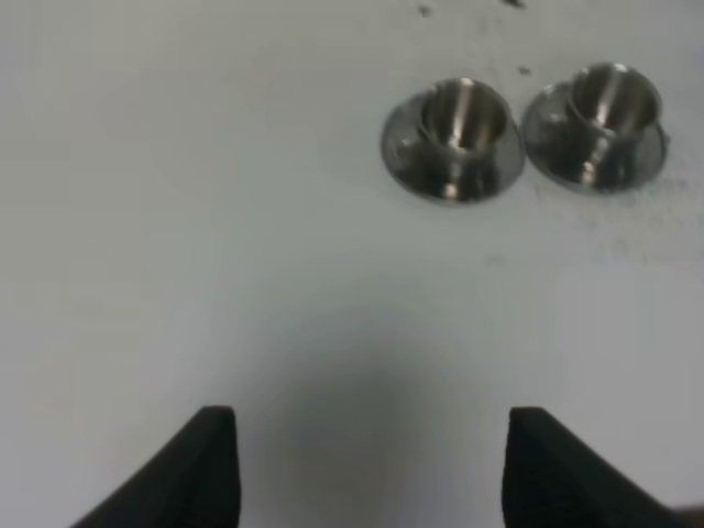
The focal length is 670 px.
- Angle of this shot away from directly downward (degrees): 30°
